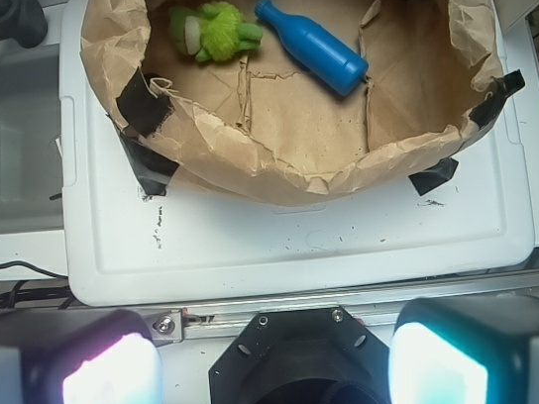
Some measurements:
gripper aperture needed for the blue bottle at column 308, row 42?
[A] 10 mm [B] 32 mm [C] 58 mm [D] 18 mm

B

